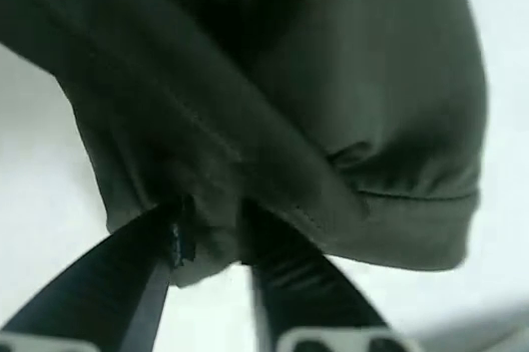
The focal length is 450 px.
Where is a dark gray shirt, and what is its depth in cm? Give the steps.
Location: (269, 57)
Edges: (67, 96), (486, 96)
Span in the image = 486 - 67 = 419 px
Real span ≈ 13.0 cm
Depth = focal length * real span / span in the image = 450 * 13.0 / 419 = 14.0 cm
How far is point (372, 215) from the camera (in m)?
0.151
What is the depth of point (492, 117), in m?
0.146
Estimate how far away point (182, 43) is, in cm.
12.8
